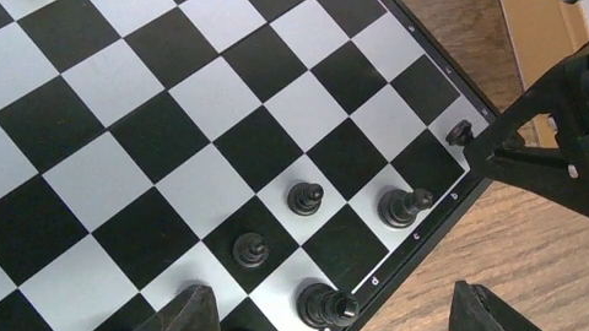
Where does the small black pawn near 459,133 sit laterally compared with the fingertips? 6.7 centimeters to the right
How much further along its pointing direction must the tool tip go to reach the level of the small black pawn near 459,133? roughly 16.2 centimeters
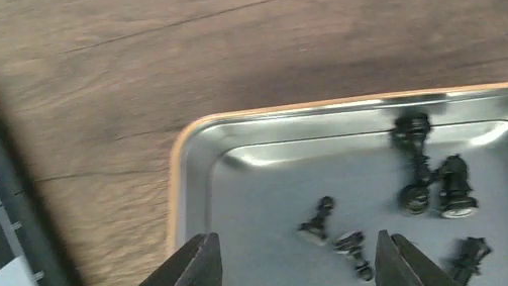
Where does the metal tin near 187,177 sit laterally compared with the fingertips? 4.9 centimeters to the left
How much further along its pointing direction must the tool tip go to reach the level of the metal tin near 187,177? roughly 7.7 centimeters
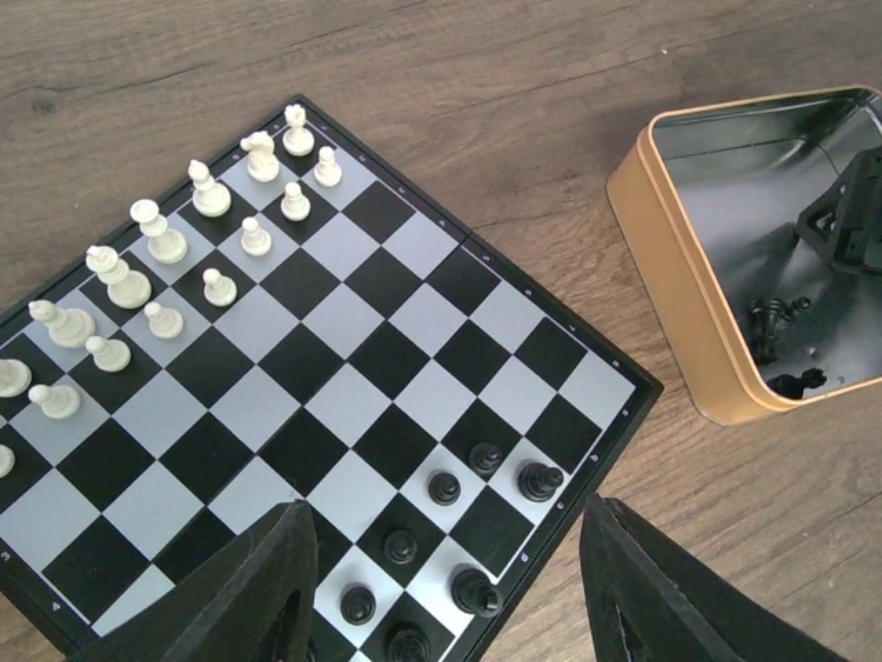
Where does the board near 385,360 sit laterally compared with the fingertips? 3.3 centimeters to the left
How much further along its pointing direction must the tool tip go to reach the level of the board near 385,360? roughly 18.2 centimeters
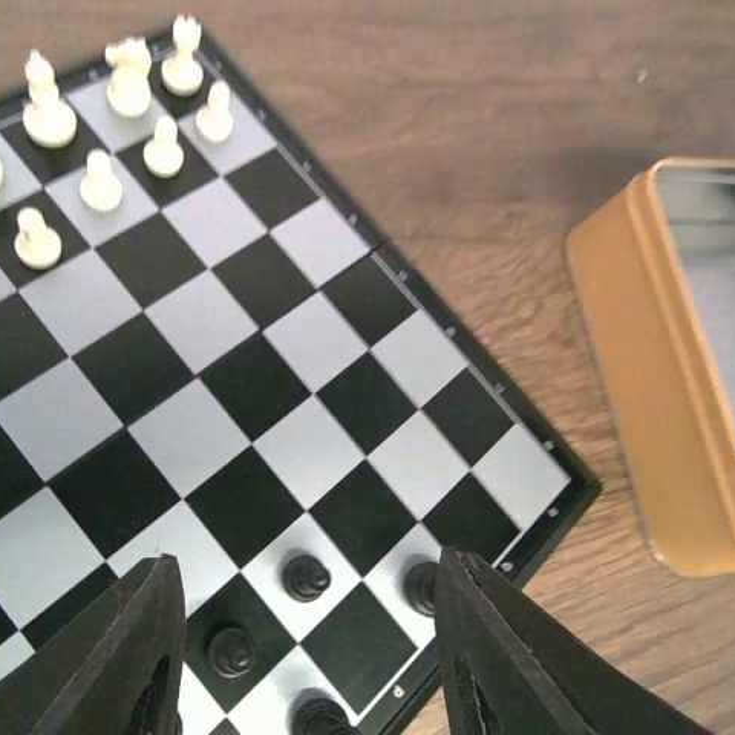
Where does the board near 193,320 sit laterally compared with the fingertips? 4.4 centimeters to the left
How much further along its pointing direction must the tool tip go to reach the level of the gold tin near 669,383? roughly 15.7 centimeters
